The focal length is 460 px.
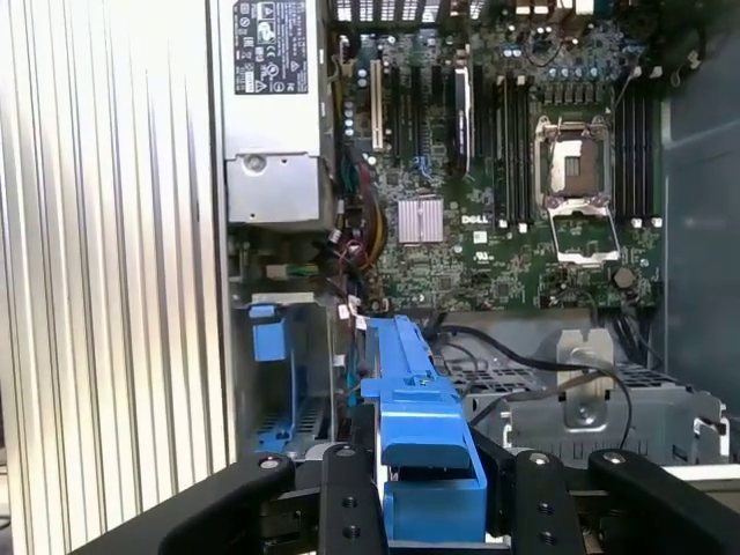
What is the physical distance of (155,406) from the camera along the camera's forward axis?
19.84 inches

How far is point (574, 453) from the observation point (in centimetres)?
39.7

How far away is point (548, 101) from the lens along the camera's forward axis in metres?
0.460

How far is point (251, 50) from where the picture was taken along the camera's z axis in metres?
0.314

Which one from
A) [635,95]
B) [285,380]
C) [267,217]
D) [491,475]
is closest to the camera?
[491,475]

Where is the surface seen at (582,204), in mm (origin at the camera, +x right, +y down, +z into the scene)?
(217, -81, 464)

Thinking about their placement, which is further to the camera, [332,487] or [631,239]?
[631,239]

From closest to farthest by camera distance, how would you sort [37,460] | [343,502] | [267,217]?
1. [343,502]
2. [267,217]
3. [37,460]

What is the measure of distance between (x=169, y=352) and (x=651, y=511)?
497mm

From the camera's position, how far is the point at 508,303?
47.7 cm

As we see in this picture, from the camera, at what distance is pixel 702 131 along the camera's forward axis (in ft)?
1.356

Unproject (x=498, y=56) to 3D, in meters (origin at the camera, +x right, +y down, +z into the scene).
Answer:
(0.131, -0.231, 0.461)

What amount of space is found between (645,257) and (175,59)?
0.538 m

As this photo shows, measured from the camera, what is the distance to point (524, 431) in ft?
1.296

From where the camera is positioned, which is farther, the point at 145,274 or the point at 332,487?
the point at 145,274

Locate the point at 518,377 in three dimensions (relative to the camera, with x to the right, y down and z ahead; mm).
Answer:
(143, 90, 437)

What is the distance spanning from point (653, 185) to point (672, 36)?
143mm

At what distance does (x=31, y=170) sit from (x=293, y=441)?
1.382 ft

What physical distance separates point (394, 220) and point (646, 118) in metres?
0.279

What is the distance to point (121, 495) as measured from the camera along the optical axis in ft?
1.659

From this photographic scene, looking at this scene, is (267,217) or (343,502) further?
(267,217)

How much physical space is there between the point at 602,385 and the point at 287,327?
27.3cm

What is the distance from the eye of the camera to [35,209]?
50.1cm
